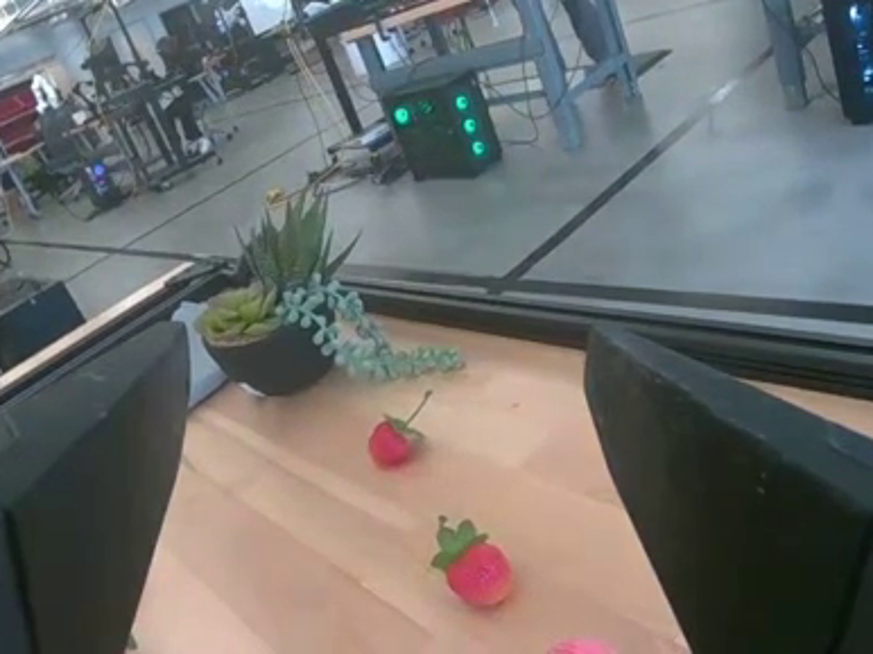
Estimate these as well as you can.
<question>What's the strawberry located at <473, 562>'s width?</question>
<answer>2.5 centimeters</answer>
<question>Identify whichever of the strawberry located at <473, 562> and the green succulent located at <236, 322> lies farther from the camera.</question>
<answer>the green succulent</answer>
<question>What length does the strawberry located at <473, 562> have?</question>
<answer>3.9 centimeters</answer>
